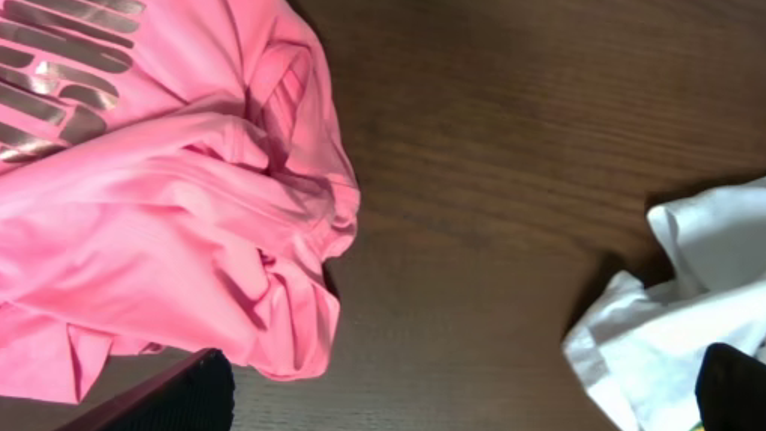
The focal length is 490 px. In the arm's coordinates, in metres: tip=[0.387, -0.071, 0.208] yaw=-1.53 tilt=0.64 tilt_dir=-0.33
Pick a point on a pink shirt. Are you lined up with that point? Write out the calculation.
Pink shirt: pixel (166, 189)
Spot straight below the gripper: (362, 296)
Gap right in the image ≈ -0.100 m
Gap up in the image ≈ 0.055 m
Image right, in the arm's axes = (cos(yaw), sin(yaw)) = (cos(-1.53), sin(-1.53)) = (0.041, -0.999)
Image up, in the arm's axes = (-sin(yaw), cos(yaw)) = (0.999, 0.041)
Move = gap right × image right + gap up × image up = -0.100 × (0.041, -0.999) + 0.055 × (0.999, 0.041) = (0.051, 0.102) m
Target = tip + move = (0.387, -0.071) + (0.051, 0.102) = (0.438, 0.031) m
Length of the move = √(0.051² + 0.102²) = 0.114 m
Lined up (within 0.02 m)? 0.114 ≥ 0.02, so no
